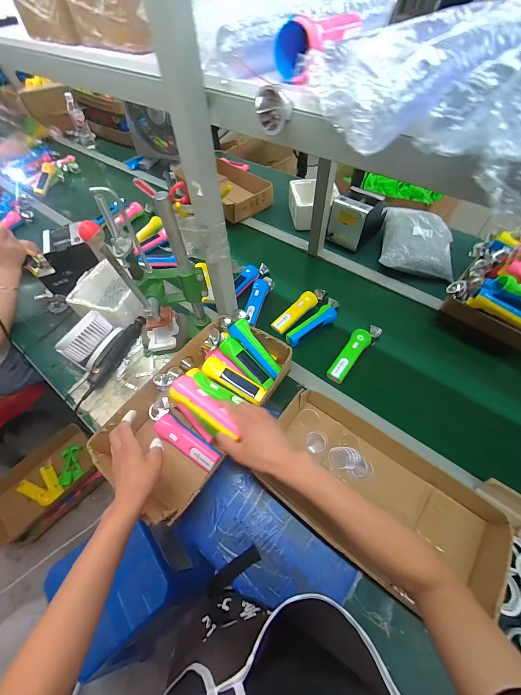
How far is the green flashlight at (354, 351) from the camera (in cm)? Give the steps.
Endpoints: (373, 325), (329, 379)
Actual size ≈ 17.7 cm
Size in pixels = √((373 - 329)² + (379 - 325)²) = 70 px
Focal length ≈ 280 px
Depth = focal length × actual size / size in pixels = 280 × 17.7 / 70 = 70.8 cm
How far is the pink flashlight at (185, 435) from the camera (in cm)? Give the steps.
Endpoints: (150, 408), (213, 467)
Actual size ≈ 19.0 cm
Size in pixels = √((213 - 150)² + (467 - 408)²) = 86 px
Depth = focal length × actual size / size in pixels = 280 × 19.0 / 86 = 61.9 cm
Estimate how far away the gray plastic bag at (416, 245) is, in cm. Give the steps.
Endpoints: (415, 210), (415, 275)
Actual size ≈ 20.7 cm
Size in pixels = 275 - 210 = 65 px
Depth = focal length × actual size / size in pixels = 280 × 20.7 / 65 = 89.2 cm
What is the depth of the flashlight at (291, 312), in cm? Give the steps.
Endpoints: (276, 331), (315, 294)
Actual size ≈ 15.2 cm
Size in pixels = √((315 - 276)² + (331 - 294)²) = 54 px
Depth = focal length × actual size / size in pixels = 280 × 15.2 / 54 = 78.8 cm
